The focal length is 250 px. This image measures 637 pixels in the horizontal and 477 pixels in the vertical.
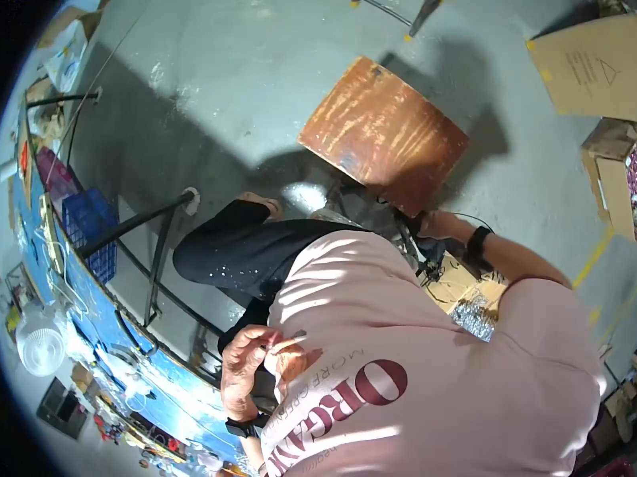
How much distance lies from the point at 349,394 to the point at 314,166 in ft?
2.739

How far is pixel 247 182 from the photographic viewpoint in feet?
3.052

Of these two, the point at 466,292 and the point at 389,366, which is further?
the point at 466,292

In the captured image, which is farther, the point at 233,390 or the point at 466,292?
the point at 466,292

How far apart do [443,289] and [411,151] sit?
0.555m

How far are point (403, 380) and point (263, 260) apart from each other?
0.292 metres

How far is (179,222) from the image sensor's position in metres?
1.006

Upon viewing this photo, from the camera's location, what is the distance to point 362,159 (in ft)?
1.548

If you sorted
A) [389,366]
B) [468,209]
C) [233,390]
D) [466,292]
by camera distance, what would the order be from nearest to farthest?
[389,366] < [233,390] < [466,292] < [468,209]

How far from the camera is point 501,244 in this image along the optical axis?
0.998ft

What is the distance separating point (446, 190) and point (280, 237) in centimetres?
74.4

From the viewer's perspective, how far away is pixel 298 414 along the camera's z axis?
0.593ft

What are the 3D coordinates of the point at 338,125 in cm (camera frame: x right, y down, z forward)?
(3.4, -22.7, 45.4)

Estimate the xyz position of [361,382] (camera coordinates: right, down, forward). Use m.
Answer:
(0.030, 0.113, 0.166)

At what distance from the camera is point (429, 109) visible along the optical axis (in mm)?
407

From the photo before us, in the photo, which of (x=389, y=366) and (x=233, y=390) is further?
(x=233, y=390)

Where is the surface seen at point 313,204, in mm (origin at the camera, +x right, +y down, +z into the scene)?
(-19, -134, 957)

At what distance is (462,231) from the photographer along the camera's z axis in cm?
40.3

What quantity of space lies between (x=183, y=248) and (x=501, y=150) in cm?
112.6

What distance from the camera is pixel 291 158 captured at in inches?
35.28

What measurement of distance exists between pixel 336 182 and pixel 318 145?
0.428 metres

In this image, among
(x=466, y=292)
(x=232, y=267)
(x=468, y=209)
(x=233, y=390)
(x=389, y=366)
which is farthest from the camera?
(x=468, y=209)

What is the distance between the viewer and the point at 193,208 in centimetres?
99.5
